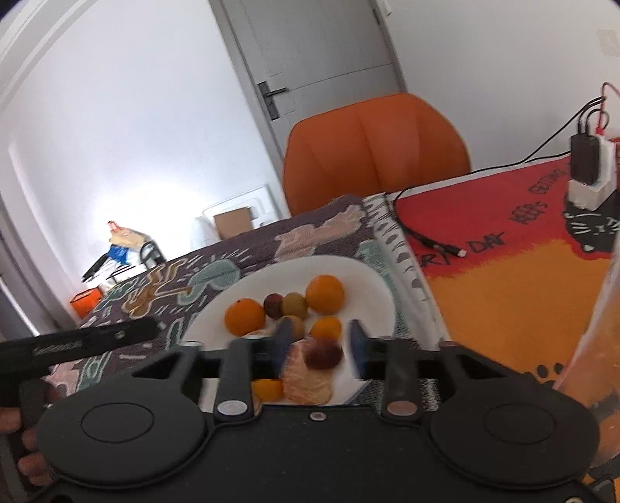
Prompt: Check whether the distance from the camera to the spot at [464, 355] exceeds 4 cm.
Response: yes

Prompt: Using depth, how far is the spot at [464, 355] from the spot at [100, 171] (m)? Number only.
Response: 2.255

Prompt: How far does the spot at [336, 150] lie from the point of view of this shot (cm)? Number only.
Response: 70.9

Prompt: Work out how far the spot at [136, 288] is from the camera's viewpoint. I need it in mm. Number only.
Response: 517

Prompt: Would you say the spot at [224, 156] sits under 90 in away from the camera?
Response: yes

